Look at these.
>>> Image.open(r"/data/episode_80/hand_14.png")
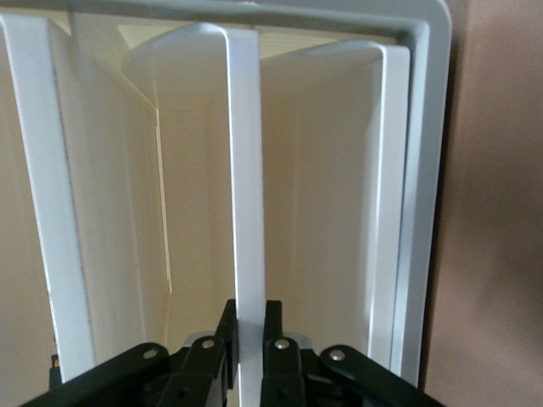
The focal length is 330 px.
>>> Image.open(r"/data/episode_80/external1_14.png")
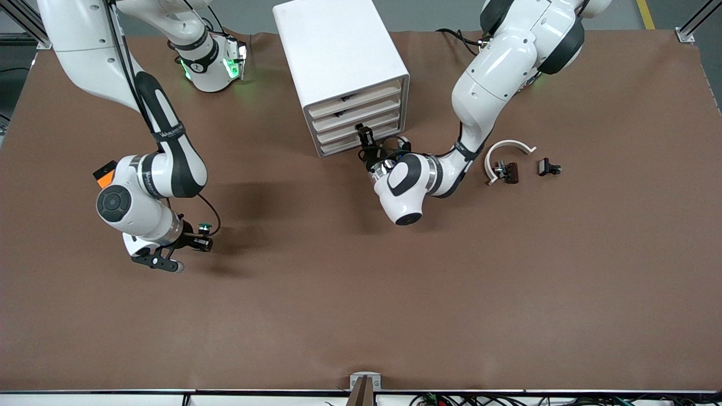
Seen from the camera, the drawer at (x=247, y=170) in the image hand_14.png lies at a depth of 12 cm.
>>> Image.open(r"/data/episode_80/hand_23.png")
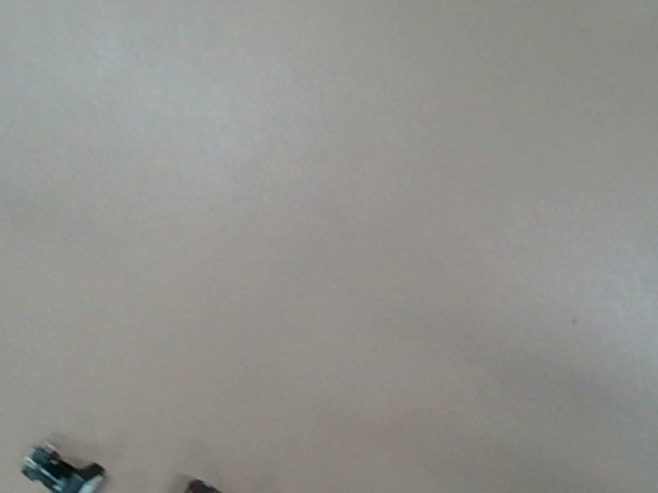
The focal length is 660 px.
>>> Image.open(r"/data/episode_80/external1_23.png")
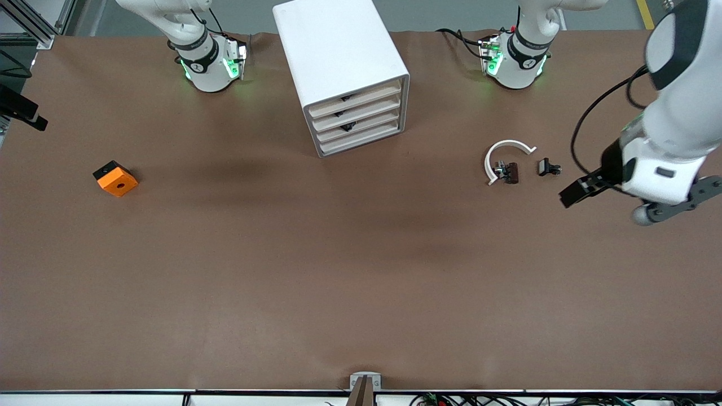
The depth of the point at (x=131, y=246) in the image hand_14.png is 20 cm.
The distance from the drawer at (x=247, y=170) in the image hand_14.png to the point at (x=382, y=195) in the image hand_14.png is 7 cm.
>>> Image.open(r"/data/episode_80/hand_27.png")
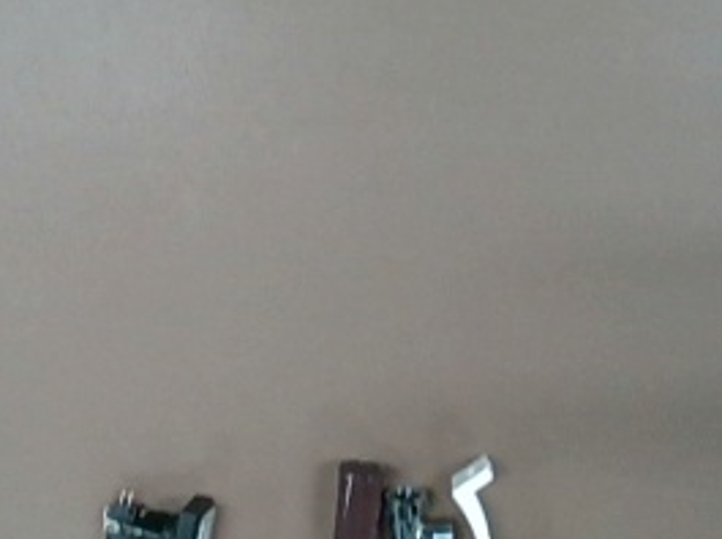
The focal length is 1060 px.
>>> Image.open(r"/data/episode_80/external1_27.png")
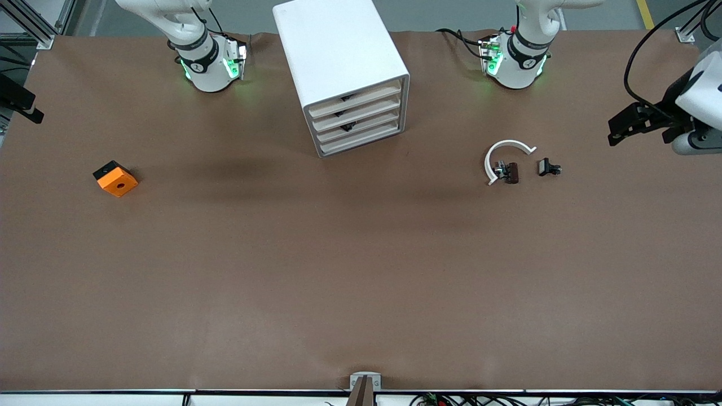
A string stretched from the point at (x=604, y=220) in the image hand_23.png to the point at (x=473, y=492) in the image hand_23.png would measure 26 cm.
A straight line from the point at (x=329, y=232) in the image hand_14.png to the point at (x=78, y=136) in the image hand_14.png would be 16 cm long.
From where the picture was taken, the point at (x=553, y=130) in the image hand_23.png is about 54 cm away.
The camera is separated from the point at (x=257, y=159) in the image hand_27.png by 60 cm.
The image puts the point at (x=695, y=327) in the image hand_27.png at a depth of 62 cm.
